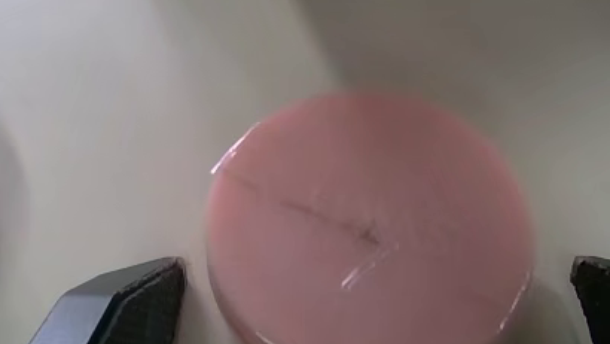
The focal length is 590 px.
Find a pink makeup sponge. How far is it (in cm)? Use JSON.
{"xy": [368, 250], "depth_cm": 8.5}
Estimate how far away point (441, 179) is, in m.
0.087
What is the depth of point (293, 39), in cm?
12.8
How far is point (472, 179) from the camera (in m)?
0.088
